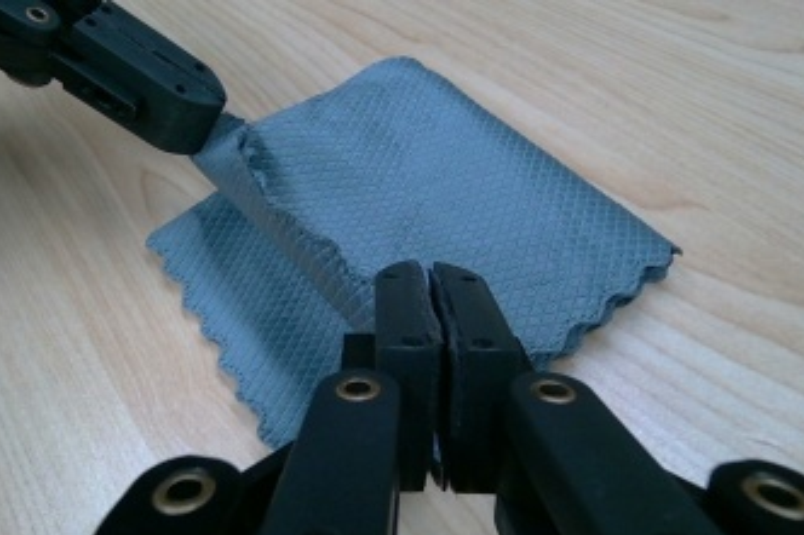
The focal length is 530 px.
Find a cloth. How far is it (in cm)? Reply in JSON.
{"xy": [381, 175], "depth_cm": 16.9}
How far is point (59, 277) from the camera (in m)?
0.184
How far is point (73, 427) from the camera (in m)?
0.152
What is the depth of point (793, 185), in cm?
16.9
